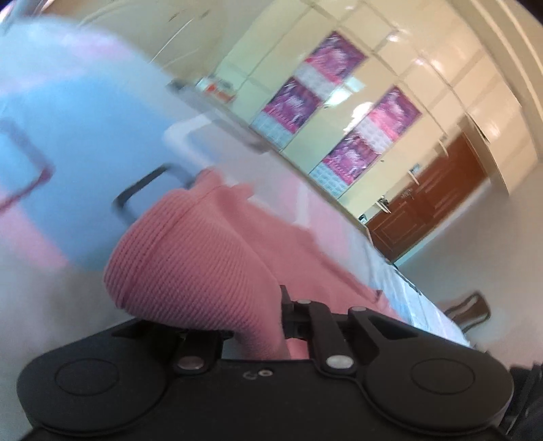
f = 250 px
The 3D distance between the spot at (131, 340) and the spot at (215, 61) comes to 2.33 m.
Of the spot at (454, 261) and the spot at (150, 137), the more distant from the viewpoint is the spot at (454, 261).
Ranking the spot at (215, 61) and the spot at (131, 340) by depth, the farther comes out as the spot at (215, 61).
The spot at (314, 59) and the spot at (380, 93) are 0.68 m apart.
